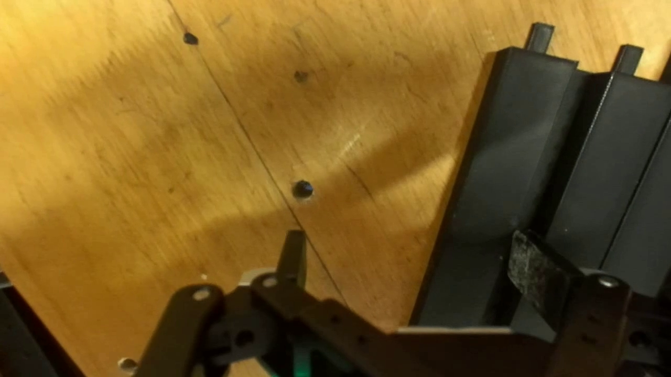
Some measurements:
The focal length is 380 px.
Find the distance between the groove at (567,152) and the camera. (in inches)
6.0 in
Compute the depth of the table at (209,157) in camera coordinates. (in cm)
17.0 cm
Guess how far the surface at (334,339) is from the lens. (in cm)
8.4 cm
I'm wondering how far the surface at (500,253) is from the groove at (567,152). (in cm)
4.8 cm
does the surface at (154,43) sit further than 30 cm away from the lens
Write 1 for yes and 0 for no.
0
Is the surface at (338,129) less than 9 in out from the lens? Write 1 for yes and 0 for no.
1
